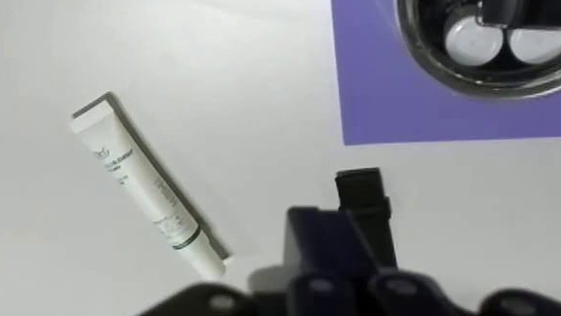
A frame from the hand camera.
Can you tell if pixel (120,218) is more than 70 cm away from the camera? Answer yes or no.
no
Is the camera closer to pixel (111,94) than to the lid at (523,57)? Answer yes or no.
no
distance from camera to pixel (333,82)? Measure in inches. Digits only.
16.1
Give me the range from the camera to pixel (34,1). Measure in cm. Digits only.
40.1
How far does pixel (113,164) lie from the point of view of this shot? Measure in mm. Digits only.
436
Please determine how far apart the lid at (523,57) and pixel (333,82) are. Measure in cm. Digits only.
13.2
